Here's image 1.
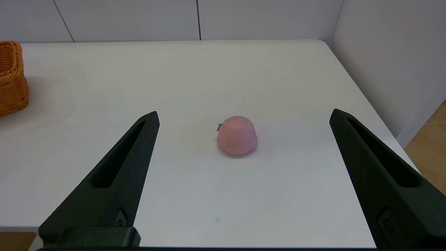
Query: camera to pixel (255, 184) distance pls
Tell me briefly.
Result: The distance from the camera to pixel (255, 184) is 29.0 cm.
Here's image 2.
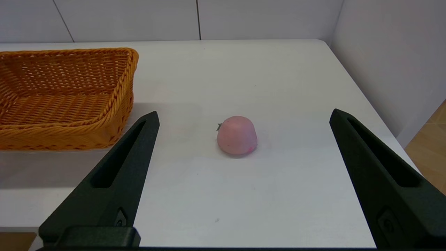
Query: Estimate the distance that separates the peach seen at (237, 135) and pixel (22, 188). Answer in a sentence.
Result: The segment joining the peach seen at (237, 135) and pixel (22, 188) has a length of 29.3 cm.
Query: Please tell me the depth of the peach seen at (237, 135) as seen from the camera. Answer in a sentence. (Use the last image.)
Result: The estimated depth of the peach seen at (237, 135) from the camera is 29.9 cm.
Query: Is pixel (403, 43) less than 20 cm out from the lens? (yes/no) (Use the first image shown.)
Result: no
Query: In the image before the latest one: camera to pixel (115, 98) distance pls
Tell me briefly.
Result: Pixel (115, 98) sits 44.5 cm from the camera.
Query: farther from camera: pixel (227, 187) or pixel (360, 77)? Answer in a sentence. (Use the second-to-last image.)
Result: In terms of distance to the camera, between pixel (227, 187) and pixel (360, 77) the larger belongs to pixel (360, 77).
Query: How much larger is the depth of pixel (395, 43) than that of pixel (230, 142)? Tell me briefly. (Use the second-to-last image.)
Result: The range offset of pixel (395, 43) beyond pixel (230, 142) is 9.4 cm.
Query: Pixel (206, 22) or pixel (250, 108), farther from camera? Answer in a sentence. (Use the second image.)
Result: Of the two, pixel (206, 22) and pixel (250, 108), the farther is pixel (206, 22).
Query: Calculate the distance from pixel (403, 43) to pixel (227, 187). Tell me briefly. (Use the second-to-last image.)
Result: The straight-line distance between pixel (403, 43) and pixel (227, 187) is 38.8 cm.
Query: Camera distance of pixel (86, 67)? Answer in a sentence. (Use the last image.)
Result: Relative to the camera, pixel (86, 67) sits at a depth of 39.7 cm.
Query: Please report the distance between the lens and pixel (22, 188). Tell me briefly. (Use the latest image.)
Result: The photo places pixel (22, 188) at a depth of 29.5 cm.
